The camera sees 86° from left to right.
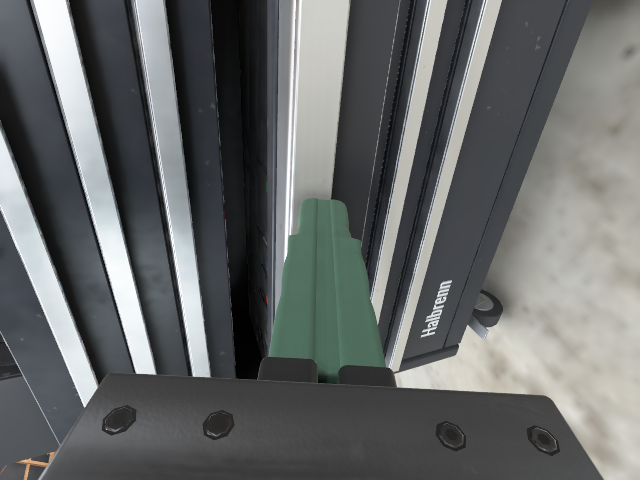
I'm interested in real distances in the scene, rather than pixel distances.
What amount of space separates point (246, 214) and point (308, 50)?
1.775ft

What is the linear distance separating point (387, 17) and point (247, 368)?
64.8 centimetres

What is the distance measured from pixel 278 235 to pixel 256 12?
34.9cm

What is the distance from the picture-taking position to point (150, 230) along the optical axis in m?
0.406

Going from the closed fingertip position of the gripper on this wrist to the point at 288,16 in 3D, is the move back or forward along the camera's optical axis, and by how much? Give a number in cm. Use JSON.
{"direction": "back", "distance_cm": 2.4}

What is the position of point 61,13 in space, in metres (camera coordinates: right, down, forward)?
(-0.204, -0.179, 0.271)

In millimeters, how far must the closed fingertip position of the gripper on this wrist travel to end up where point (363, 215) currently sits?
72

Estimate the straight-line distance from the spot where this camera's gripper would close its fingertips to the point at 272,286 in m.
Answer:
0.089

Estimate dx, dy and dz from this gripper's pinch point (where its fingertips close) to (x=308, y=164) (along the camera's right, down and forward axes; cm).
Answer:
(-0.7, -2.6, 0.6)

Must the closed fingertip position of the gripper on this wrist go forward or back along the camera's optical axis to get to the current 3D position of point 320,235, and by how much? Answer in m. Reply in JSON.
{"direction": "back", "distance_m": 0.036}

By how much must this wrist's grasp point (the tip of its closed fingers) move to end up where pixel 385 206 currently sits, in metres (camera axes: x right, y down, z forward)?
(0.094, -0.036, 0.331)

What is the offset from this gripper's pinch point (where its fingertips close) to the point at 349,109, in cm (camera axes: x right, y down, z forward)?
(1.5, -6.1, 2.5)

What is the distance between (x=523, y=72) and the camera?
19.29 inches

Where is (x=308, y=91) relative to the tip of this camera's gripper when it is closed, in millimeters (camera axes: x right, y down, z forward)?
(-6, -55, -11)

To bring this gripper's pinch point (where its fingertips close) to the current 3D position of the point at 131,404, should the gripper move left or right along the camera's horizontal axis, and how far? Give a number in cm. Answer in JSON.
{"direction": "left", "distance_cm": 3.2}

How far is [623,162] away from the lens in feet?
1.961

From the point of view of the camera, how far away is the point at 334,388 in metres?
0.061

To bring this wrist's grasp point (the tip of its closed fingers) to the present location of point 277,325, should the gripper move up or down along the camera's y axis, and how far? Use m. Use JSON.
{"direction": "down", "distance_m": 0.034}

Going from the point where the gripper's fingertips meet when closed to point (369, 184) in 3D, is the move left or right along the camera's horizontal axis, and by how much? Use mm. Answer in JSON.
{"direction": "right", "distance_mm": 31}

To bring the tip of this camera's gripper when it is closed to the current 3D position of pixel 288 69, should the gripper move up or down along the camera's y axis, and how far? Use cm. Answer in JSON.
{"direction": "up", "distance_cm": 6.4}
